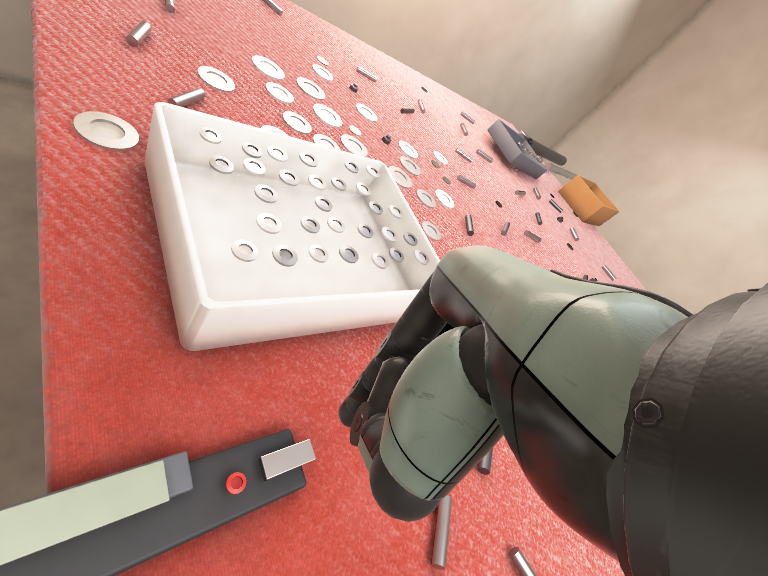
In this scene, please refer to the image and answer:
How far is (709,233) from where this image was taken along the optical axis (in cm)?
238.5

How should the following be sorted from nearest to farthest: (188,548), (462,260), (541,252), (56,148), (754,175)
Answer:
(462,260) < (188,548) < (56,148) < (541,252) < (754,175)

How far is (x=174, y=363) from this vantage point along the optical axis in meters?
0.349

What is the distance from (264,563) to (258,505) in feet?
0.152

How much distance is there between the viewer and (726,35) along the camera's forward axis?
2.291m

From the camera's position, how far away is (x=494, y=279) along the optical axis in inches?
3.80

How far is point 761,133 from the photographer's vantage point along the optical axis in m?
2.195

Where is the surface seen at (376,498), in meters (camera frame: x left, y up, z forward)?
(0.002, -0.061, 0.103)

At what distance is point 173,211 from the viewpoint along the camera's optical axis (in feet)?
1.171

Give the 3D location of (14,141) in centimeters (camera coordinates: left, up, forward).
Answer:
(119.1, 47.2, 115.5)

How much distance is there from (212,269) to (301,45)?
84.0 centimetres

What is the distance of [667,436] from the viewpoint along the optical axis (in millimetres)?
44

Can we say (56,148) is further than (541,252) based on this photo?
No

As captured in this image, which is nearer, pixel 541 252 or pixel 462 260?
pixel 462 260

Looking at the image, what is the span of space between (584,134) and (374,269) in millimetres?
3100

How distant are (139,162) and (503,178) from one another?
1.194 metres

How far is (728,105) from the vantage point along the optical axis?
2296mm

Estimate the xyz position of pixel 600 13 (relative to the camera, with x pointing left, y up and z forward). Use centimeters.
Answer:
(-125.5, 159.1, 207.7)

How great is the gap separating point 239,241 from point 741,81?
10.807ft

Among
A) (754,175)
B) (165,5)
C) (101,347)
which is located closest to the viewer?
(101,347)

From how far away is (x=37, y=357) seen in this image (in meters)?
0.885

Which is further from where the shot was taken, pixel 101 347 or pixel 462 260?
pixel 101 347

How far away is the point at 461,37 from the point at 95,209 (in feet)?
6.635
